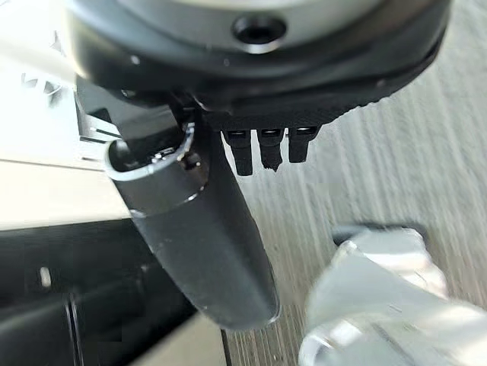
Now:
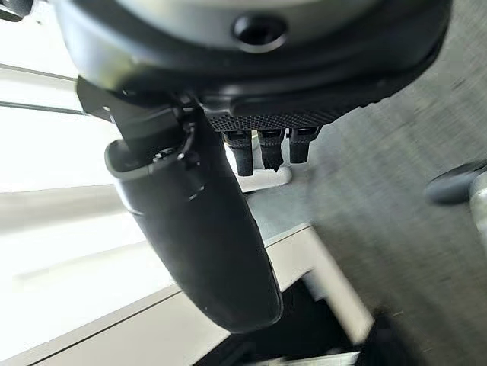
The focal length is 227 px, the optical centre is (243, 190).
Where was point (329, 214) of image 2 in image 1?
hidden
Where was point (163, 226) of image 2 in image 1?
on the gripper
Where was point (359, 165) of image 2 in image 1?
hidden
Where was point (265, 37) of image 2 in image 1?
on the gripper
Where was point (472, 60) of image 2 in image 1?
hidden
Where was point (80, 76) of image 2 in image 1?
on the gripper
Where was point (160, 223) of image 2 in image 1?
on the gripper
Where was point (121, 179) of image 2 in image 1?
on the gripper
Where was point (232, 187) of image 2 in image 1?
on the gripper
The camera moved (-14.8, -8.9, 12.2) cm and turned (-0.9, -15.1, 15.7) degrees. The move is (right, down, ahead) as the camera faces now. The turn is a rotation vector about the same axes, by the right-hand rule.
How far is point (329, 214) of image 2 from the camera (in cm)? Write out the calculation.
Match in image 1: hidden, so can't triangulate
Depth ≈ 68.4 cm
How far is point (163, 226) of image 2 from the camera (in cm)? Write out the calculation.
Match in image 1: it moves with the camera, so can't triangulate
Depth ≈ 6.1 cm
